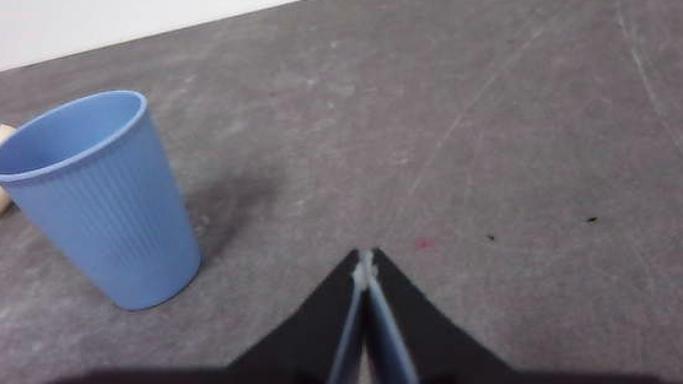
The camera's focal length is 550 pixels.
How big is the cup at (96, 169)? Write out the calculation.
True size ≈ 12.5 cm
Edges: (44, 113), (195, 273)
Size in pixels = sqrt((195 - 44)^2 + (273 - 113)^2) = 220 px
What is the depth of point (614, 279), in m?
0.256
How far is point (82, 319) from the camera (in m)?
0.324
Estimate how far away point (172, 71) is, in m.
0.634
